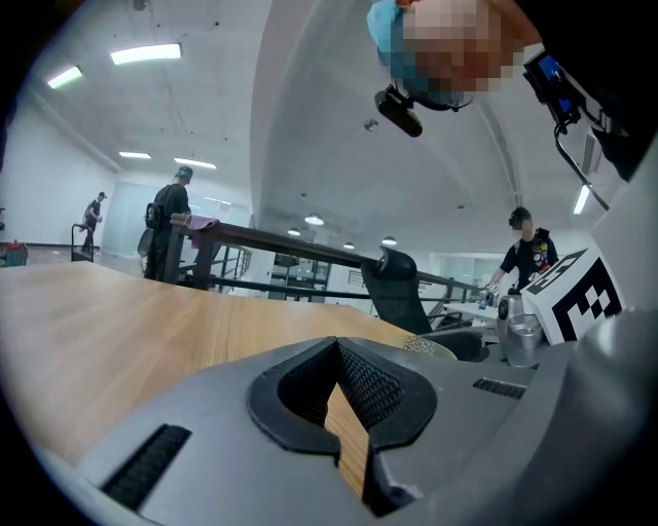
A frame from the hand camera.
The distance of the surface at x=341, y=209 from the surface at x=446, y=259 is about 13 ft.
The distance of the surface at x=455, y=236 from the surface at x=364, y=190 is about 11 ft.
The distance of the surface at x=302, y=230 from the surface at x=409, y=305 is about 19 ft.
